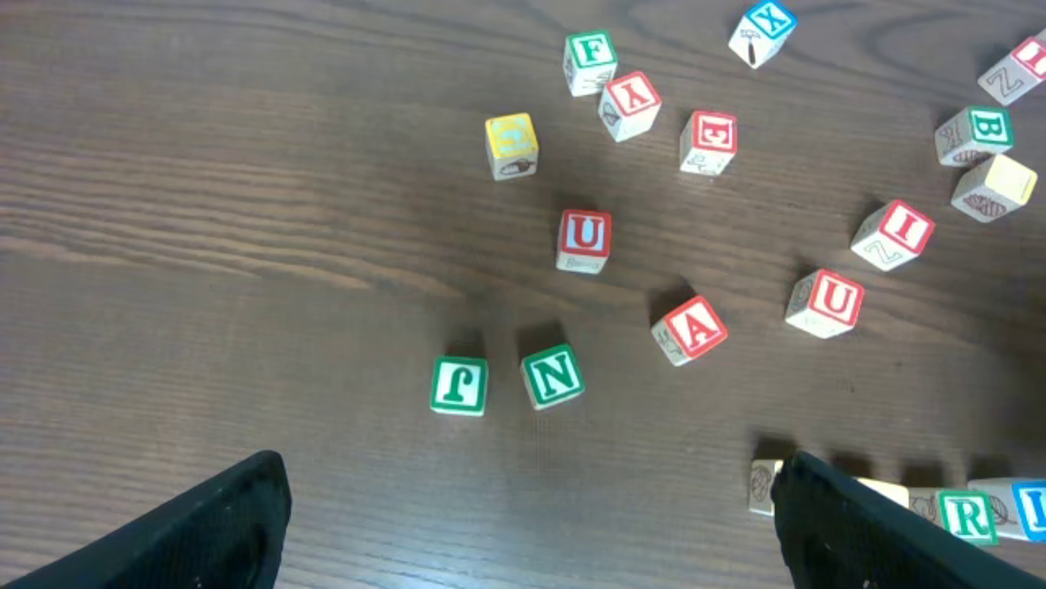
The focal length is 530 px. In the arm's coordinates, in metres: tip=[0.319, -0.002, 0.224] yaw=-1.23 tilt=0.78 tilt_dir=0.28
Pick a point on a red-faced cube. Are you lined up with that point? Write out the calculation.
Red-faced cube: at (688, 332)
Spot straight below the gripper: (498, 475)
Error right in the image ≈ 0.110 m
Error up in the image ≈ 0.081 m
Image right, in the arm's axes = (cos(yaw), sin(yaw)) = (cos(-1.23), sin(-1.23)) = (0.334, -0.942)
Image up, in the arm's axes = (-sin(yaw), cos(yaw)) = (0.942, 0.334)
Move = error right × image right + error up × image up = 0.110 × (0.334, -0.942) + 0.081 × (0.942, 0.334) = (0.113, -0.077) m
Target = tip + move = (0.319, -0.002) + (0.113, -0.077) = (0.432, -0.079) m
Distance to move = √(0.113² + (-0.077)²) = 0.137 m
Lined up (within 0.02 m)? 0.137 ≥ 0.02, so no
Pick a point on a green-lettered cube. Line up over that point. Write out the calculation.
Green-lettered cube: at (460, 377)
Spot straight below the gripper: (498, 475)
Error right in the image ≈ -0.024 m
Error up in the image ≈ 0.053 m
Image right, in the arm's axes = (cos(yaw), sin(yaw)) = (cos(-1.23), sin(-1.23)) = (0.334, -0.942)
Image up, in the arm's axes = (-sin(yaw), cos(yaw)) = (0.942, 0.334)
Move = error right × image right + error up × image up = -0.024 × (0.334, -0.942) + 0.053 × (0.942, 0.334) = (0.042, 0.040) m
Target = tip + move = (0.319, -0.002) + (0.042, 0.040) = (0.361, 0.038) m
Distance to move = √(0.042² + 0.040²) = 0.058 m
Already lined up (within 0.02 m)? 0.058 ≥ 0.02, so no
